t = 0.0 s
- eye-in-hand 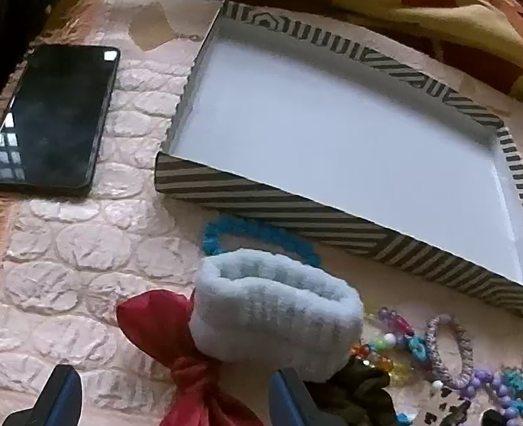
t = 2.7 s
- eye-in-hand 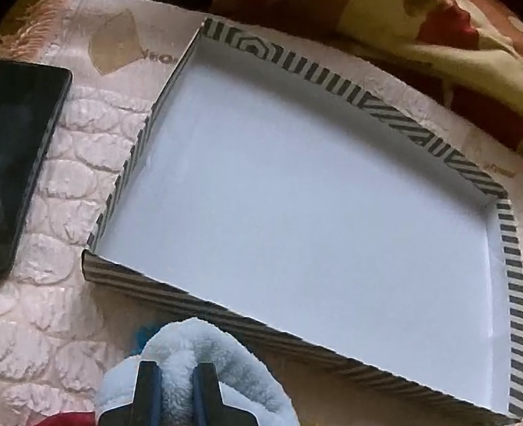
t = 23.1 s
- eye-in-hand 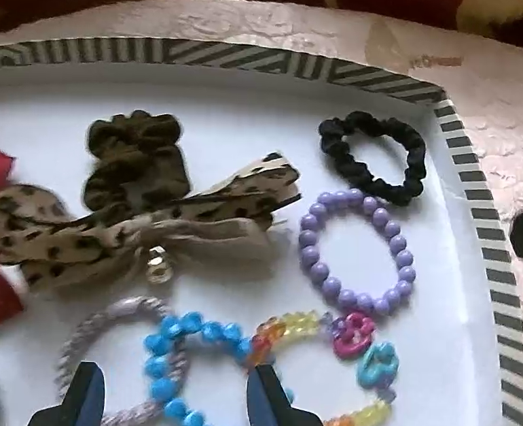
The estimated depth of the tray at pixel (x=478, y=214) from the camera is 22.0 cm.
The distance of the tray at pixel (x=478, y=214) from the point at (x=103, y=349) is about 21.0 cm.
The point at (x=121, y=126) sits 20.6 cm from the camera.
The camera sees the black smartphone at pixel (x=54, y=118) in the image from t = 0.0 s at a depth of 26.0 cm.
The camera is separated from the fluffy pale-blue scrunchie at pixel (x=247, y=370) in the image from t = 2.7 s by 13.6 cm.
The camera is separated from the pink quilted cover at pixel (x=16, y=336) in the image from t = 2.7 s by 17.1 cm.
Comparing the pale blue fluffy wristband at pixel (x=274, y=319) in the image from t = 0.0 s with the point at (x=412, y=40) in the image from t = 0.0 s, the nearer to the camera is the pale blue fluffy wristband at pixel (x=274, y=319) in the image from t = 0.0 s.
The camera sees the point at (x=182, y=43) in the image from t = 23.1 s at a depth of 22.5 cm.
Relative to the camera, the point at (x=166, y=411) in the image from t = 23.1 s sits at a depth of 14.4 cm.
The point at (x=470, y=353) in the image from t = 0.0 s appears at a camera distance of 25.8 cm.
